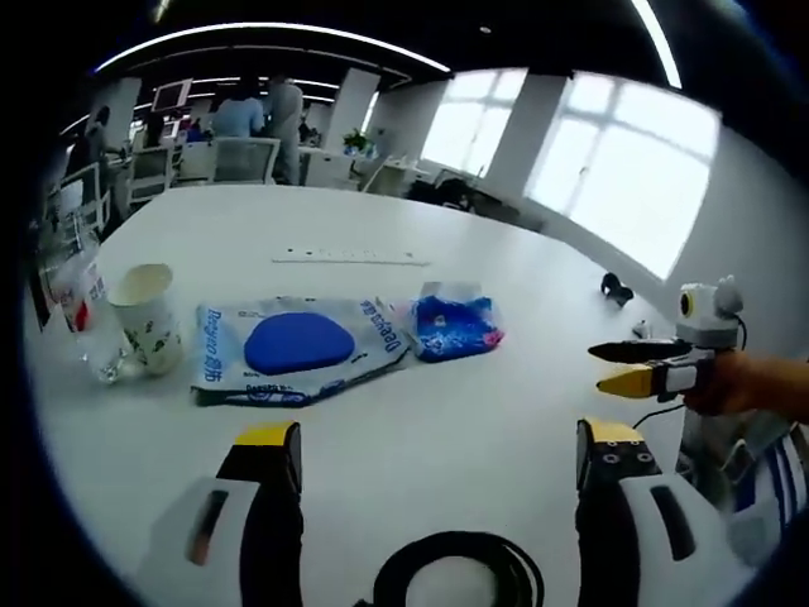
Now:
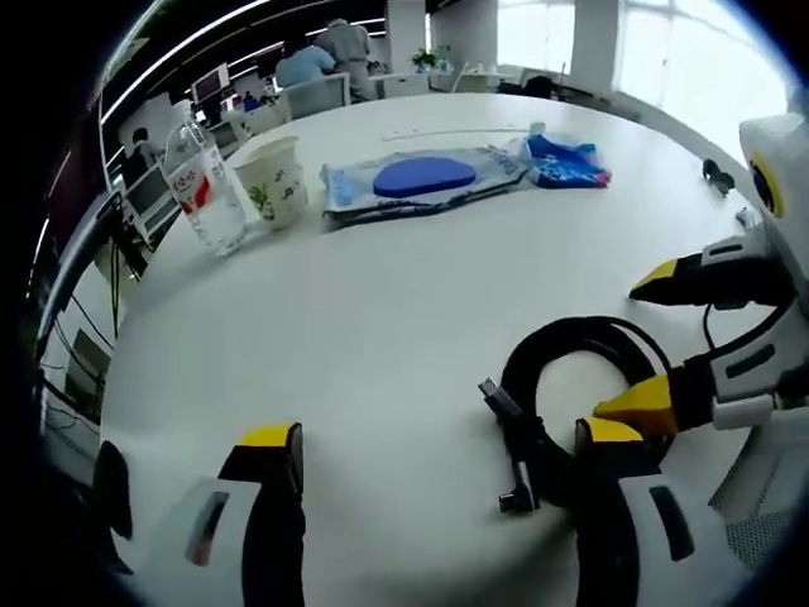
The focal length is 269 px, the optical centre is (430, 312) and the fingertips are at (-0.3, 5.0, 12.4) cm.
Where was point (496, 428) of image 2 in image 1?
out of view
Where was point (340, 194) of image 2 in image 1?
[211, 356]
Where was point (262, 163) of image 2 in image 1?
[133, 309]
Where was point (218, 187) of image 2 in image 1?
[96, 312]
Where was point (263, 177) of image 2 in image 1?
[134, 325]
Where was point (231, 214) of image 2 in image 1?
[111, 341]
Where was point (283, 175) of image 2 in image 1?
[153, 326]
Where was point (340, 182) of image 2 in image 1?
[214, 335]
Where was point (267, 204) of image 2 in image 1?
[140, 349]
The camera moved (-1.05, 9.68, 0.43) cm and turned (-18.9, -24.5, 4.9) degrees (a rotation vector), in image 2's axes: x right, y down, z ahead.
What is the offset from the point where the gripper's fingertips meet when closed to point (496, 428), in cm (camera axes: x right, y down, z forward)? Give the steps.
Match in image 1: out of view, so can't triangulate
Depth by eye ≈ 12.2 cm
Right of the camera ≈ 3.3 cm
Down from the camera ≈ 5.8 cm
Offset = (right, down, depth) - fingertips = (3.3, 5.8, 12.2) - (-0.3, 5.0, 12.4) = (3.6, 0.8, -0.2) cm
Between the fingers? maybe
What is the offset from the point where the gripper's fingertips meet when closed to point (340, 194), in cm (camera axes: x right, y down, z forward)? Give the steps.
Match in image 1: (211, 356)
Lens distortion: too large to triangulate
Depth by eye ≈ 23.2 cm
Right of the camera ≈ -8.7 cm
Down from the camera ≈ -11.4 cm
Offset = (right, down, depth) - fingertips = (-8.7, -11.4, 23.2) - (-0.3, 5.0, 12.4) = (-8.4, -16.4, 10.8) cm
Between the fingers? no
